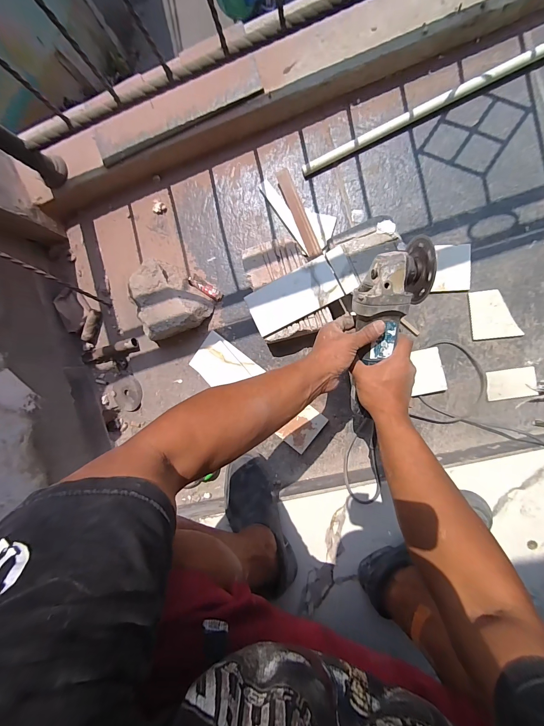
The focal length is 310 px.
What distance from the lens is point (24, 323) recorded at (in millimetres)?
663

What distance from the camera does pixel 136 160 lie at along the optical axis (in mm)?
690

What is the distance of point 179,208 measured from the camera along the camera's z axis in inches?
28.85

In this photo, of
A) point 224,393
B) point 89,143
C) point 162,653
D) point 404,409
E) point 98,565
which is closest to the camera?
point 98,565

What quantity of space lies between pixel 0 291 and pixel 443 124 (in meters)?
0.97

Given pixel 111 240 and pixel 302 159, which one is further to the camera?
pixel 111 240

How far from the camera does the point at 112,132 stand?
25.76 inches

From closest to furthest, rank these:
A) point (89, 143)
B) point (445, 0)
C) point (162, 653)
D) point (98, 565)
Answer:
point (98, 565)
point (162, 653)
point (445, 0)
point (89, 143)

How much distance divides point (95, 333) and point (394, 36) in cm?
90.1

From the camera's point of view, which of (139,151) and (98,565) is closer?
(98,565)

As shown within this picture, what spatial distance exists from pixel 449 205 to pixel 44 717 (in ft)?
2.72

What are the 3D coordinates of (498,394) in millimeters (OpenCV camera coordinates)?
(459, 64, 627)

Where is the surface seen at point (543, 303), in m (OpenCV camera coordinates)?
(0.541, -0.119, 0.617)

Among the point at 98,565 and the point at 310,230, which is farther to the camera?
the point at 310,230

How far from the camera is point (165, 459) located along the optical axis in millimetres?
298

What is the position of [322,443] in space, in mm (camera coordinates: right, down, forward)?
(114, 185, 700)

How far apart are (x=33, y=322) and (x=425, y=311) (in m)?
0.86

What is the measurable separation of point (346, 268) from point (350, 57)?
406 millimetres

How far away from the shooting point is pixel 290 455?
2.334 feet

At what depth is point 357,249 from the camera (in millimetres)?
601

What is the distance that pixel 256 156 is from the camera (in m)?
0.70

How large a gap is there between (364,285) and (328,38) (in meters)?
0.53

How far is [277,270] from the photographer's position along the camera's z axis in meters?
0.62
